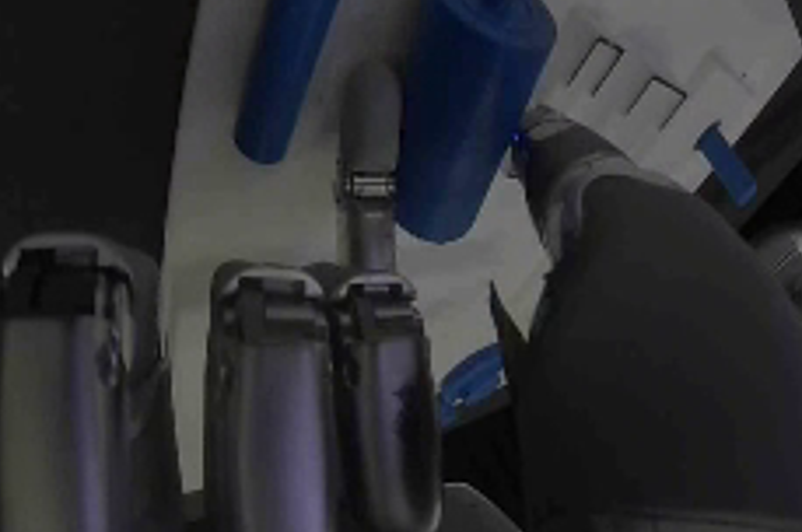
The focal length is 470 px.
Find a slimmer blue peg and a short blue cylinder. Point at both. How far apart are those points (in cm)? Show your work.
Slimmer blue peg: at (292, 29), depth ≈ 8.7 cm
Short blue cylinder: at (460, 96), depth ≈ 10.6 cm
Offset in the image plane ≈ 3.5 cm
Depth offset = 10.6 - 8.7 = 1.9 cm
Total distance = √(offset in the image plane² + depth offset²) = √(3.5² + 1.9²) = 4.0 cm
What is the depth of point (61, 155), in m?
0.09
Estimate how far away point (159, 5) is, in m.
0.09
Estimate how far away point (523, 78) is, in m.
0.11
